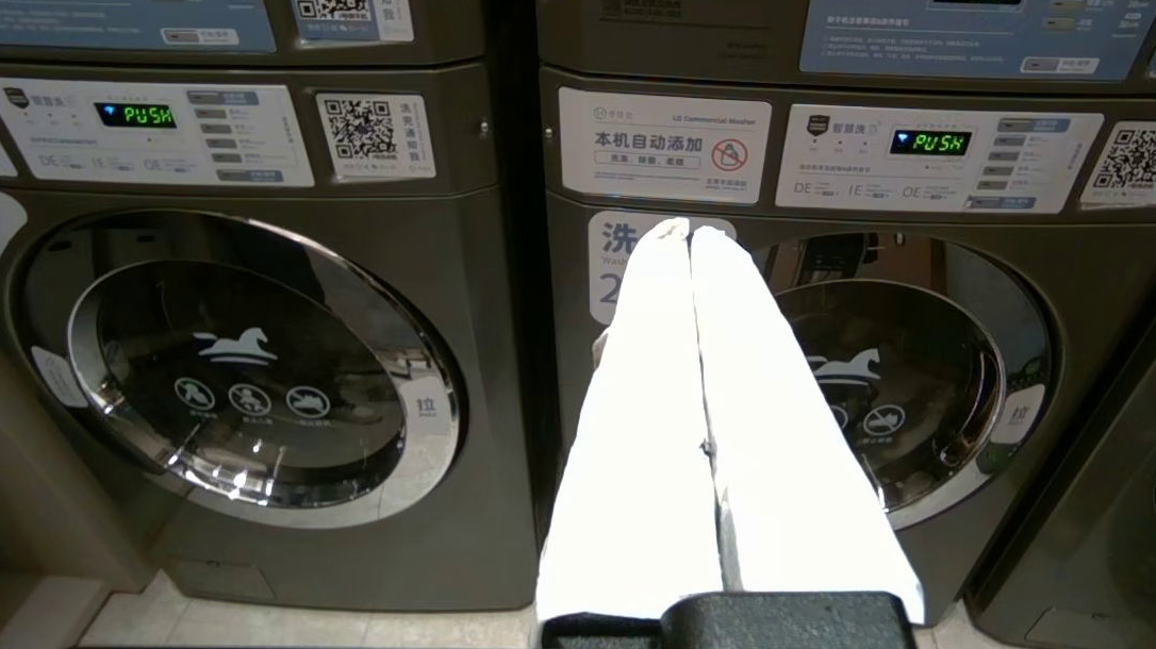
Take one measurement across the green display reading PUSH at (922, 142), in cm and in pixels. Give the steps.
Actual span ≈ 7.2 cm
Endpoints: (892, 141), (969, 144)
Apparent span = √((969 - 892)² + (144 - 141)²) = 77 px
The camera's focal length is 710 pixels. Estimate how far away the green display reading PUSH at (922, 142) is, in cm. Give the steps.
Depth = focal length × actual span / apparent span = 710 × 7.2 / 77 = 66.4 cm
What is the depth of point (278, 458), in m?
1.014
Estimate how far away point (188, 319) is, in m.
0.860
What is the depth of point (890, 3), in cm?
57.0
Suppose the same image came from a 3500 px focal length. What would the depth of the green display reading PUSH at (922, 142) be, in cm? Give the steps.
Depth = focal length × actual span / apparent span = 3500 × 7.2 / 77 = 327.3 cm
